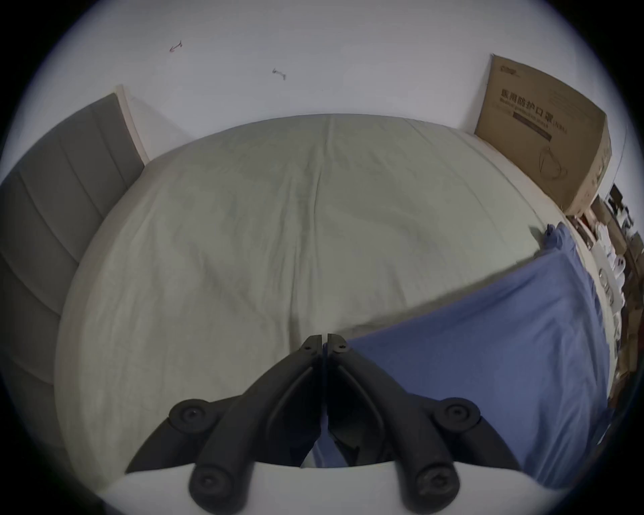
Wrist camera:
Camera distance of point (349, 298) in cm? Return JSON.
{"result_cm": 15.3}
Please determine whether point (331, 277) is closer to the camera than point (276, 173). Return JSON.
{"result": true}
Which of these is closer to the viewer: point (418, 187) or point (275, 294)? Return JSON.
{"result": "point (275, 294)"}
